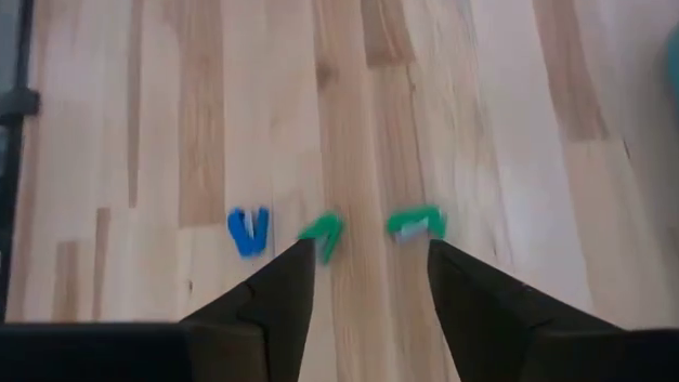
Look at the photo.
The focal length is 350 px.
Tell me the distance from the camera to the spot at pixel 289,289. (Unit: mm) Roughly is fine. 74 millimeters
Need the farther of the spot at pixel 432,122 and the spot at pixel 564,315 from the camera. the spot at pixel 432,122
If you stretched a string from the spot at pixel 432,122 straight to the spot at pixel 289,289, how long would it be? (Unit: mm) Roughly is fine. 224 millimeters
How far do you reckon the spot at pixel 653,45 is from the spot at pixel 564,315? (Unit: mm) Roughly is fine. 283 millimeters
is the spot at pixel 233,247 closer than 100 millimeters to the camera
Write 1 for yes and 0 for no. 0
